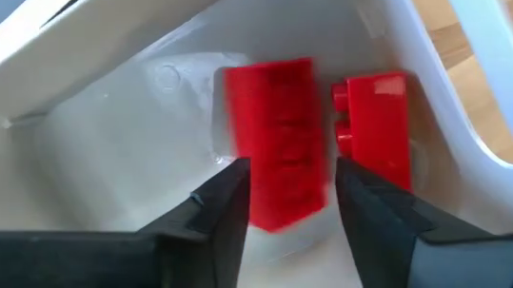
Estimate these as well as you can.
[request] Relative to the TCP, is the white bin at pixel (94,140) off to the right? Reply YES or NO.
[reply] NO
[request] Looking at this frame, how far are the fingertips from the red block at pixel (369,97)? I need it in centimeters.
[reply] about 3.6 centimeters
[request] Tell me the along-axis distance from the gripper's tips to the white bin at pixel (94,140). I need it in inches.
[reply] about 2.0 inches
